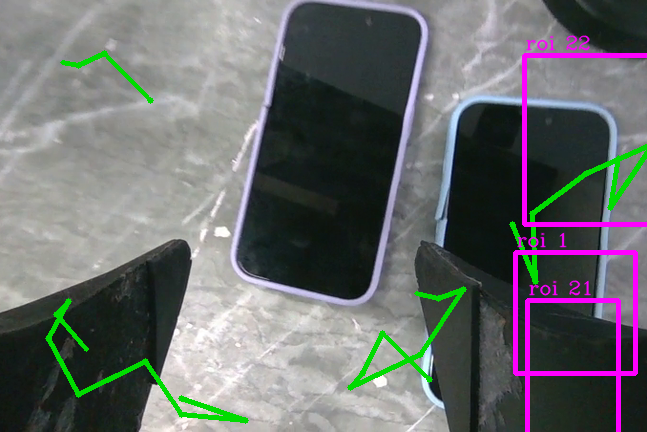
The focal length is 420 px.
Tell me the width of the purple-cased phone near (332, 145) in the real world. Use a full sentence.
To fit around the purple-cased phone near (332, 145), the fingers should spread 0.076 m.
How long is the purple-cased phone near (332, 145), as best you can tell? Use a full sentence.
The object referred to as the purple-cased phone near (332, 145) is roughly 0.151 m long.
